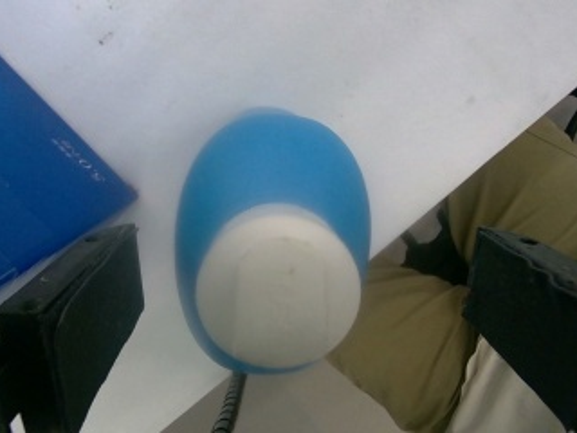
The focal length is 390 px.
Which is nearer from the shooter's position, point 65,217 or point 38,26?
point 65,217

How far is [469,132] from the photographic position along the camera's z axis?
26.5cm

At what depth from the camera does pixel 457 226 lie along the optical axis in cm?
47.9

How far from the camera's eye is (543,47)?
256mm

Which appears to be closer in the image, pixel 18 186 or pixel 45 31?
pixel 18 186

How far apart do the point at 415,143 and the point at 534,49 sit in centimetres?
9.2

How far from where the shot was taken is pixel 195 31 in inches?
9.21

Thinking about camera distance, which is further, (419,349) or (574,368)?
(419,349)

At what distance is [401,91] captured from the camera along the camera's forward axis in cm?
25.4

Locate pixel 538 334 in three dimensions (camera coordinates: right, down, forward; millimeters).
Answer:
(48, 23, 78)

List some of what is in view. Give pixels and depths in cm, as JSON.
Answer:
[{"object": "bottle", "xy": [273, 271], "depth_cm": 6.7}]

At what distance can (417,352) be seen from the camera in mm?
446

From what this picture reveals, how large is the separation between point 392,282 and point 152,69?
13.68 inches

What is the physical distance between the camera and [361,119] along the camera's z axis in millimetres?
257

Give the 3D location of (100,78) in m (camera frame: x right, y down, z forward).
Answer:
(-0.117, -0.086, 0.235)

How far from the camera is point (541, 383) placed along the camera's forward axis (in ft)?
0.25

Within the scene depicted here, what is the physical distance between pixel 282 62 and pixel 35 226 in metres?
0.17

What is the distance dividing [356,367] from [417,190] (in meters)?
0.26
